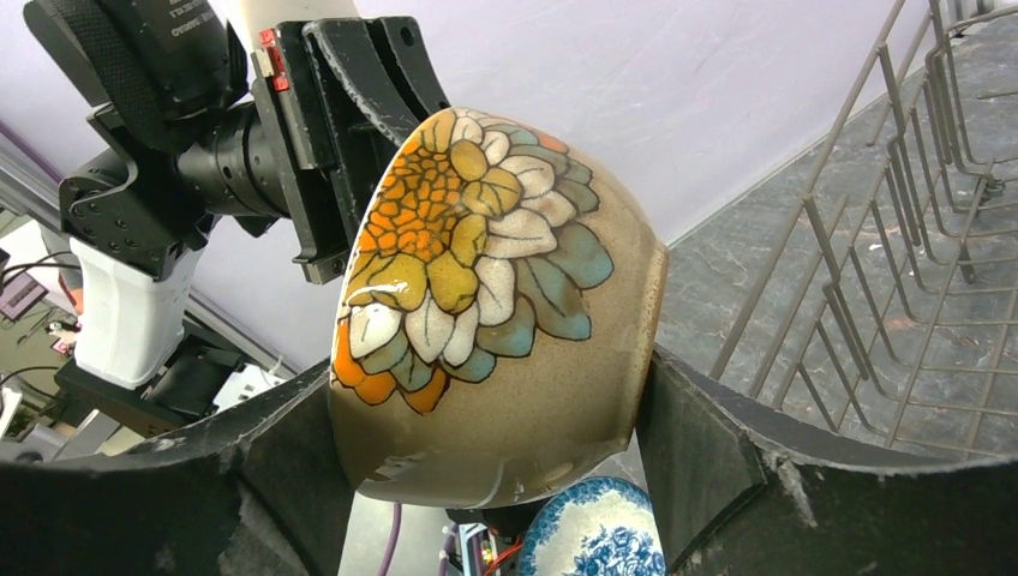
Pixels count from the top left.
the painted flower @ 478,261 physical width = 5.0 centimetres.
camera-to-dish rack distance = 44.9 centimetres.
